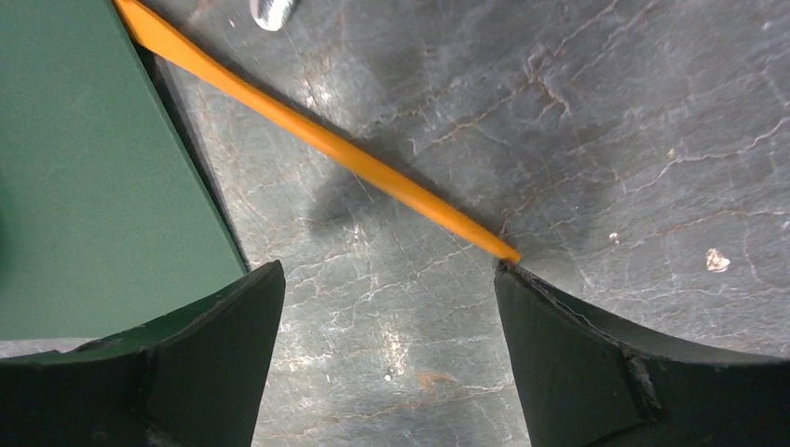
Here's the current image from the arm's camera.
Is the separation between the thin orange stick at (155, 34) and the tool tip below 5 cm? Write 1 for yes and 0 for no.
0

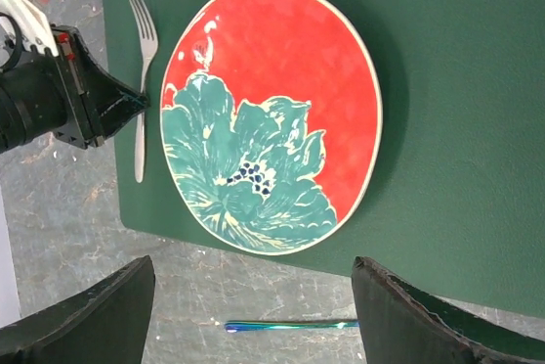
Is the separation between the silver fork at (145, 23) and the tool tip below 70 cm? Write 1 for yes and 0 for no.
1

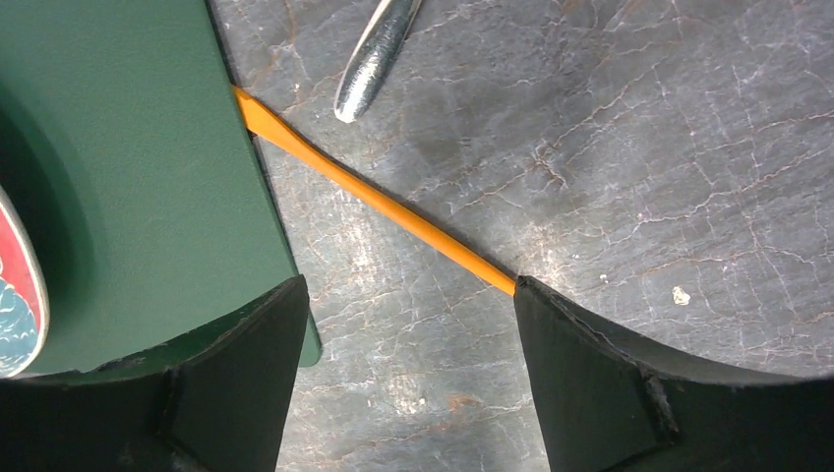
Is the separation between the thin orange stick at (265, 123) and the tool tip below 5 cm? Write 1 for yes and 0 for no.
0

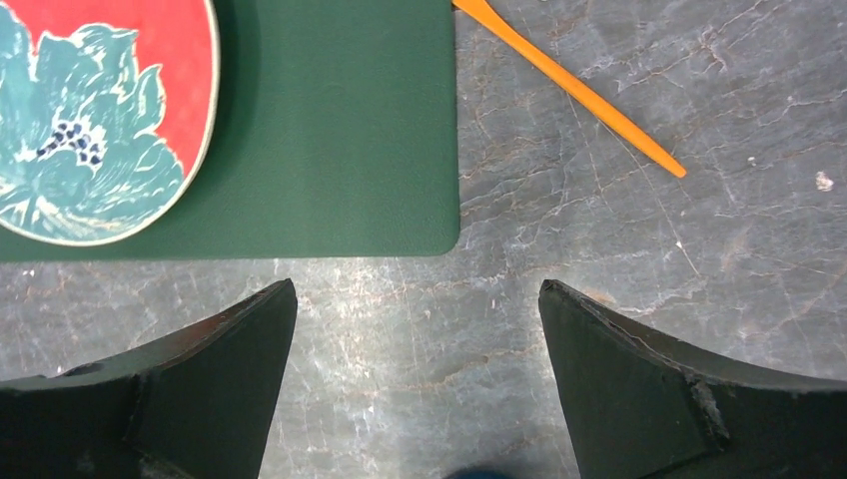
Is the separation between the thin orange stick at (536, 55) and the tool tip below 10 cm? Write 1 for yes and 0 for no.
0

